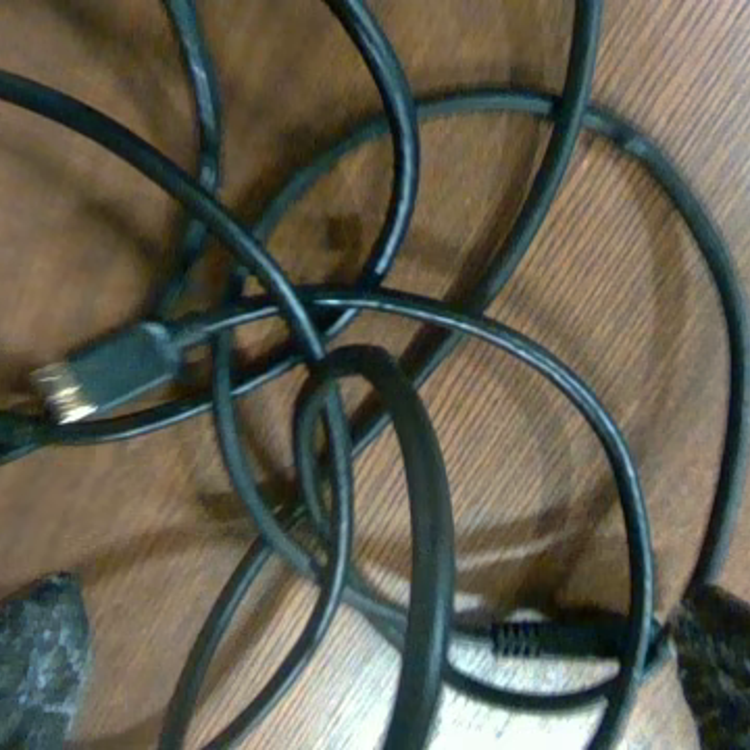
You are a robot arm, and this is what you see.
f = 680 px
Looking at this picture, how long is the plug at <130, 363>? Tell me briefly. About 3.0 centimetres, I think.
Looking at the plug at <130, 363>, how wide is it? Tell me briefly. Just about 1.4 centimetres.
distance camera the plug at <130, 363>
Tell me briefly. The plug at <130, 363> sits about 14.3 centimetres away.
